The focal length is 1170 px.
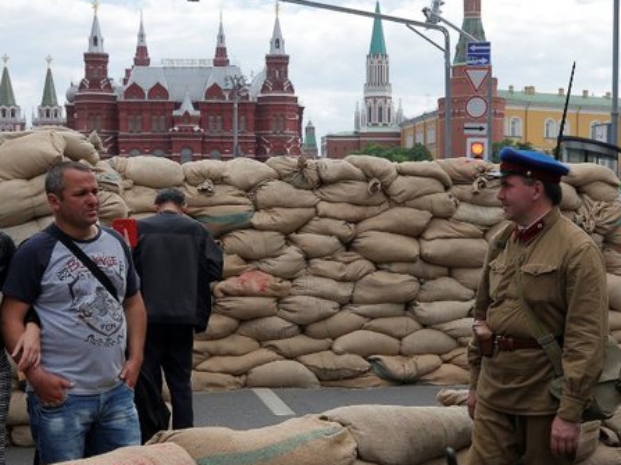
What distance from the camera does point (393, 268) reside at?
990 centimetres

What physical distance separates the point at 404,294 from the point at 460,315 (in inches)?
21.1

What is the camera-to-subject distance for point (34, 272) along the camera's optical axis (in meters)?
4.15

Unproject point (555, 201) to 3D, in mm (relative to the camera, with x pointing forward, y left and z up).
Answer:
(4138, -863, 108)

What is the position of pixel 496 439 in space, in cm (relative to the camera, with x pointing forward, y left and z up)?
(412, -66, -73)

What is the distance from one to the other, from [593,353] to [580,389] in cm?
13

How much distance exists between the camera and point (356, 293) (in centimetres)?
978

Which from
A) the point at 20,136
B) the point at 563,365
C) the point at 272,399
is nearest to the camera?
the point at 563,365

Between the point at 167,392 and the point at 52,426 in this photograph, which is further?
the point at 167,392

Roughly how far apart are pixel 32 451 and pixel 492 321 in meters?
4.09

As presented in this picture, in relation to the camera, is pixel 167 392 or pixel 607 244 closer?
pixel 167 392

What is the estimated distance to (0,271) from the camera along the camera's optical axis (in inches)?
168

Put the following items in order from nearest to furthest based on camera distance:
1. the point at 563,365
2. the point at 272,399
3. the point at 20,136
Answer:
the point at 563,365 → the point at 20,136 → the point at 272,399

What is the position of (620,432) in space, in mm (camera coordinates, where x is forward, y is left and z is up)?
(5021, -1335, -862)

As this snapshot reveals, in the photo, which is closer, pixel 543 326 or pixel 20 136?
pixel 543 326

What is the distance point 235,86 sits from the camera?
69292 millimetres

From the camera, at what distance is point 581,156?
665 inches

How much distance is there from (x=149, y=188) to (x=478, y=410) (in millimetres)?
5454

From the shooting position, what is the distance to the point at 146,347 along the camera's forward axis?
6753 millimetres

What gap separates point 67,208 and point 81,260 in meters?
0.19

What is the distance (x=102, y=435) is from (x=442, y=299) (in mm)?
5972

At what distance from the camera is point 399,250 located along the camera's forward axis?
32.1 feet

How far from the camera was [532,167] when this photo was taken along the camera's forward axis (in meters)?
4.07
